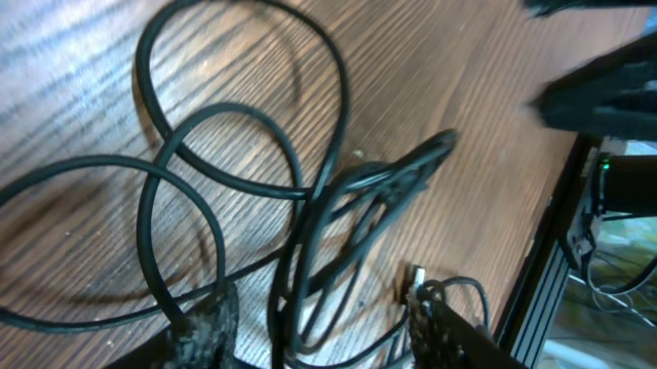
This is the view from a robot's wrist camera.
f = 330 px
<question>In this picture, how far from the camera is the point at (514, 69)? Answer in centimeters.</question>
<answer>30.5 centimeters</answer>
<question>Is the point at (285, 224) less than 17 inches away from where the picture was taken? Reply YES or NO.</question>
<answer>YES</answer>
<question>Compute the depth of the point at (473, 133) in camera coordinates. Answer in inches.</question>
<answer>10.7 inches</answer>
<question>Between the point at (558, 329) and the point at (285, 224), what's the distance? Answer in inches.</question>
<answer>61.5 inches</answer>
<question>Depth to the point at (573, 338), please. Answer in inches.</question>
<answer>49.4 inches</answer>
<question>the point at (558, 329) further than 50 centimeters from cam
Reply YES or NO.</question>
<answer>YES</answer>
